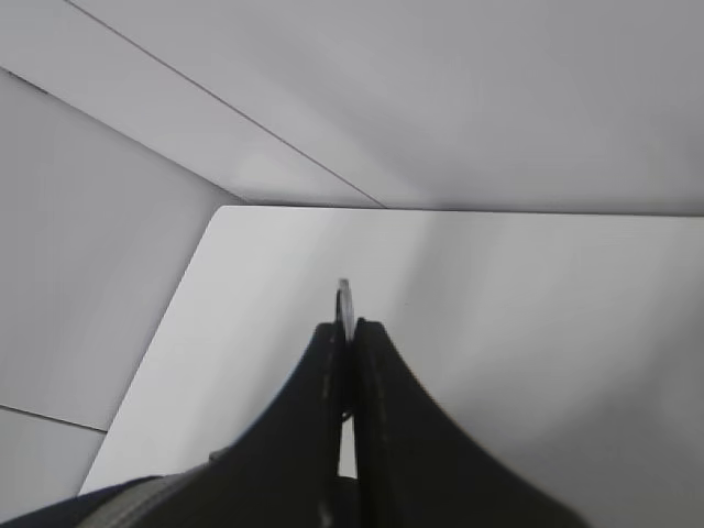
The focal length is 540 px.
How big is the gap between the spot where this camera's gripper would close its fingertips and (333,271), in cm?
29.8

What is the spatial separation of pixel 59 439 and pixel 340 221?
0.525 m

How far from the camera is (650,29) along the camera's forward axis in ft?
0.462

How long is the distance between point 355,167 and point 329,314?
11.3 centimetres

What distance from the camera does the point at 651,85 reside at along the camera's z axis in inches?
6.35

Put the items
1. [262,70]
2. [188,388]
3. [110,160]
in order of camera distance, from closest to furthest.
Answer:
[262,70]
[188,388]
[110,160]

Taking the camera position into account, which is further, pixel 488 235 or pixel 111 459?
pixel 111 459

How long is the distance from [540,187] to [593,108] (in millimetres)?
82

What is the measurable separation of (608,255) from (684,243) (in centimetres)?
3.1

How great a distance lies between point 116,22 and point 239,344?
298 mm

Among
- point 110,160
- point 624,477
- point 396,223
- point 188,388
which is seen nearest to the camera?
point 624,477

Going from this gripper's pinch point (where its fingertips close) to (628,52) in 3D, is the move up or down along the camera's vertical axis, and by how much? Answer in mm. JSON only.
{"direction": "up", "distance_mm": 79}

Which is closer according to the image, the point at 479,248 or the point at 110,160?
the point at 479,248

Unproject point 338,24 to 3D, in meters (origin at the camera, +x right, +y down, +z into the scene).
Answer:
(-0.006, -0.080, 0.197)

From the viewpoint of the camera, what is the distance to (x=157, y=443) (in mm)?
553

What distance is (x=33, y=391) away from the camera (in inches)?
26.92

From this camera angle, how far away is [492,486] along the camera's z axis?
0.062m

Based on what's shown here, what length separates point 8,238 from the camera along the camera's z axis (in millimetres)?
654

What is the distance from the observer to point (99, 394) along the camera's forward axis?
72.8 centimetres

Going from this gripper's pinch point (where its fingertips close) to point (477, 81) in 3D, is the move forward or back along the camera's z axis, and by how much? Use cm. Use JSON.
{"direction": "forward", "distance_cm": 7.5}

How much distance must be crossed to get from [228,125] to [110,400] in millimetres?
518

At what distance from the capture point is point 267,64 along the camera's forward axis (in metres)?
0.256

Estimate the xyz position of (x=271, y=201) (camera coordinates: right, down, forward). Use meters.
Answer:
(-0.096, -0.048, 0.619)

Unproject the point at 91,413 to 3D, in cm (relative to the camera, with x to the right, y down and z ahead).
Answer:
(-35.0, 22.5, 72.4)

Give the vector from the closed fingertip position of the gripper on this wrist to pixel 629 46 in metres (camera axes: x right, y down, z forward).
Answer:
(0.077, -0.080, 0.028)

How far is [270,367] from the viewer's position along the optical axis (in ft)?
1.430
